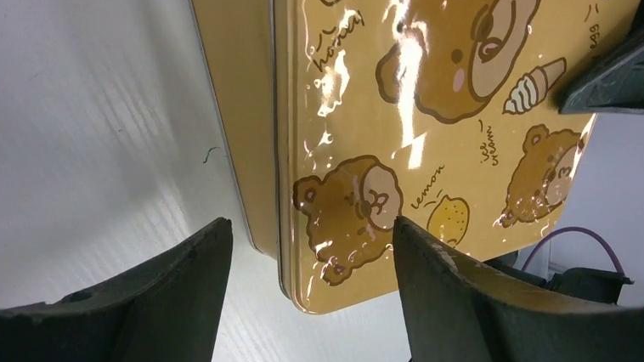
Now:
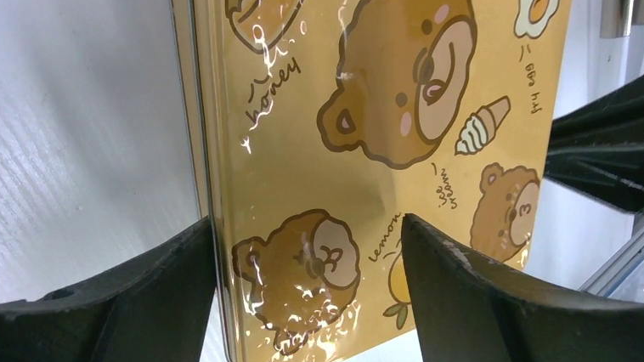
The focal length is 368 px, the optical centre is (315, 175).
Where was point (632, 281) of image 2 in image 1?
hidden
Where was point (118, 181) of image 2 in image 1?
[98, 117]
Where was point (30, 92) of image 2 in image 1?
out of view
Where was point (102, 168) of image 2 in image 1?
[79, 102]
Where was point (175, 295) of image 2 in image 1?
on the gripper
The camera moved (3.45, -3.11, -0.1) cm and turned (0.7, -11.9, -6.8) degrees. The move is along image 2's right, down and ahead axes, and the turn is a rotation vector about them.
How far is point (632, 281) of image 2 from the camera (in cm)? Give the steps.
Match in image 1: hidden, so can't triangulate
Depth: about 54.8 cm
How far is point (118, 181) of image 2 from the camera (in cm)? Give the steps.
Match in image 1: (98, 117)
Lens distortion: small
Corrected for the turn = (98, 117) rotated by (-0.7, 11.9, 6.8) degrees = (198, 108)
Parallax in x = 198 - 118 = 80 px
Pixels from centre = 198 - 315 = -117 px
Depth = (focal length * move right - pixels from centre * move ahead) / parallax = (368 * 3.45 - (-117) * (-0.1)) / 80 = (1269.6 - 11.7) / 80 = 1257.9 / 80 = 15.7 cm
